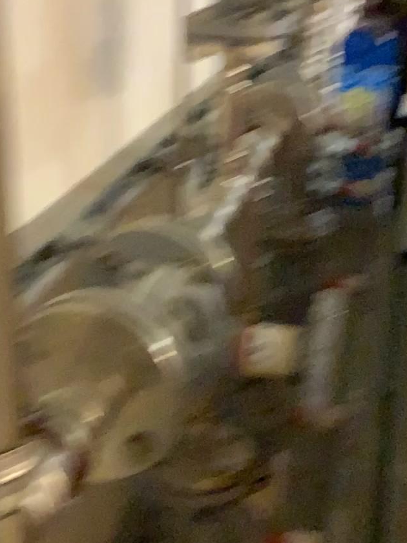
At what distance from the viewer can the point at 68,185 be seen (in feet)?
4.74

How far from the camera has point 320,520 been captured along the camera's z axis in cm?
270

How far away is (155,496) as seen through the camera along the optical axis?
141 cm

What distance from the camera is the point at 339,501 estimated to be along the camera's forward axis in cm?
279

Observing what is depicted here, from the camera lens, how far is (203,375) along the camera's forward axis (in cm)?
98

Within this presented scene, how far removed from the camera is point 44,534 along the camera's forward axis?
140cm

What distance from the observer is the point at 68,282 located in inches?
40.1

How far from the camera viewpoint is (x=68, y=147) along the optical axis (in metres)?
1.43

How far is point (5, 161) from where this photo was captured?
0.98 metres
